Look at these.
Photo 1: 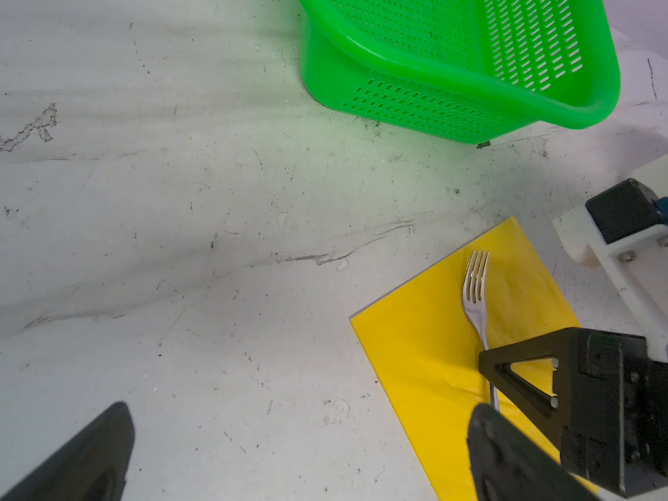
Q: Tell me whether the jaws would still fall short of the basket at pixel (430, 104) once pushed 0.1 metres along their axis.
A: Yes
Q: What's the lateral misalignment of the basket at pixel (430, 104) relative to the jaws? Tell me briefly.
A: Probably 0.098 metres right.
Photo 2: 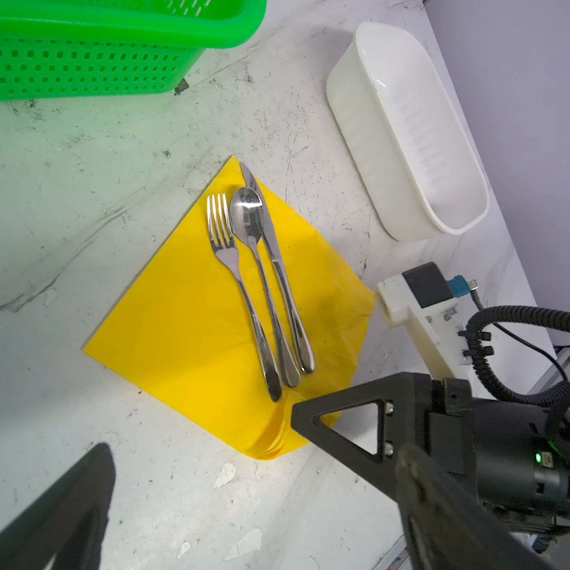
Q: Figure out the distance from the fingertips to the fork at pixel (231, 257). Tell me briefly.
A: Close to 0.191 metres.
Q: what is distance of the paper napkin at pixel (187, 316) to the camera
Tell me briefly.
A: Approximately 0.240 metres.
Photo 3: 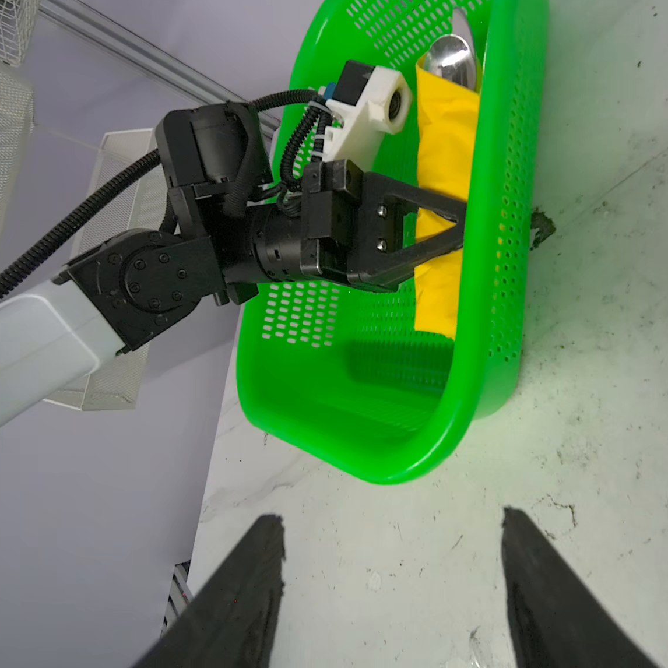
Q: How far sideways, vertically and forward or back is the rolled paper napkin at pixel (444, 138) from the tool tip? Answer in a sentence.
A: Go 0.041 metres right, 0.064 metres up and 0.210 metres forward.
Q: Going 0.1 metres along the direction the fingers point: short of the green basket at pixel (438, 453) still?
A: No
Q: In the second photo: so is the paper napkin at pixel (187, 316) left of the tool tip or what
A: Yes
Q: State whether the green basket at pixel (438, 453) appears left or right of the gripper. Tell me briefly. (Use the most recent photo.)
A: Right.
